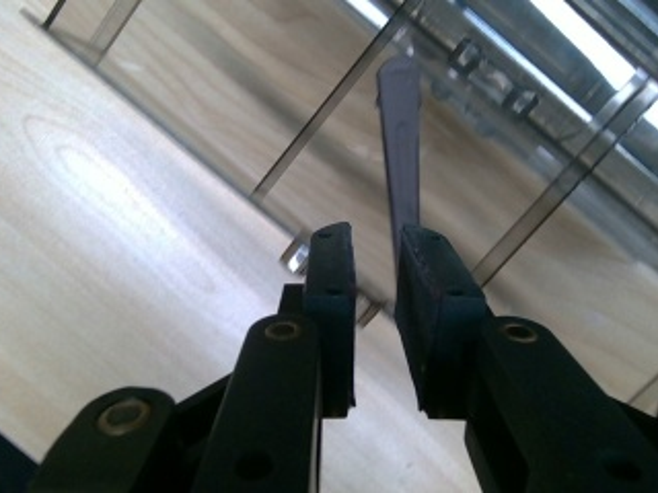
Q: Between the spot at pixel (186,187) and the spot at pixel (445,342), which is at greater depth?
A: spot at pixel (186,187)
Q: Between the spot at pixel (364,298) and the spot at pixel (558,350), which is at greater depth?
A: spot at pixel (364,298)
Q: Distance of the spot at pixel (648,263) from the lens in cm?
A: 21.3
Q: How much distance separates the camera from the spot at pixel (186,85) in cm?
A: 21.7
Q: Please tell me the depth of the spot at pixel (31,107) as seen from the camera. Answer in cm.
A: 22.2
